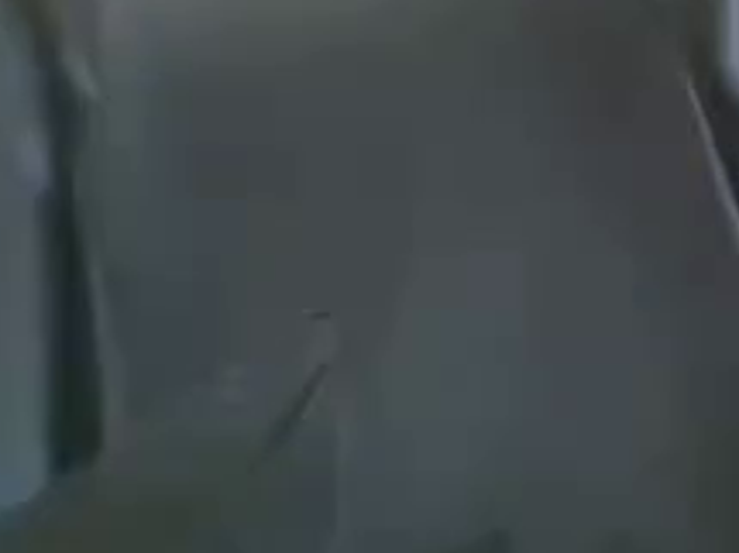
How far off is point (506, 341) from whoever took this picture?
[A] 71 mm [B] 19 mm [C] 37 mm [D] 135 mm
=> [D] 135 mm
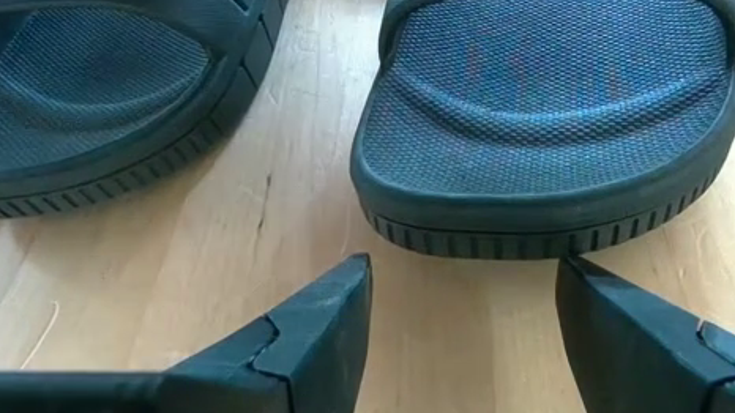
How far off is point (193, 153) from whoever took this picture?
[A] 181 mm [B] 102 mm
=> [A] 181 mm
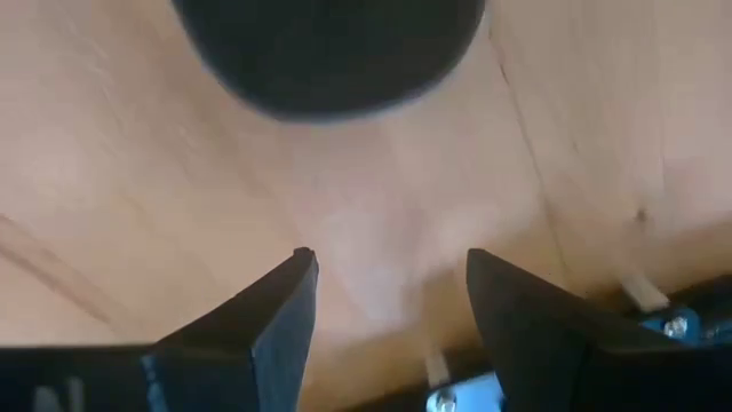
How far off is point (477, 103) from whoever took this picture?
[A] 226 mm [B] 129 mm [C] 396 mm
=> [B] 129 mm
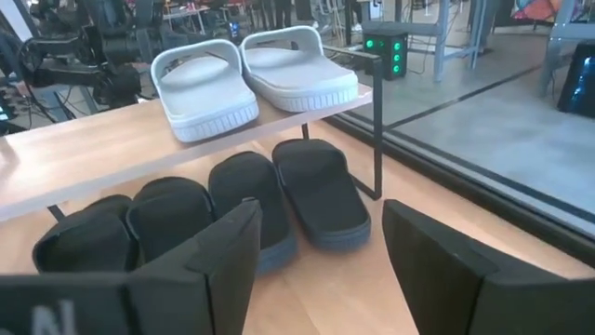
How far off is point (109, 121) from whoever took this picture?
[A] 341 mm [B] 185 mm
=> [A] 341 mm
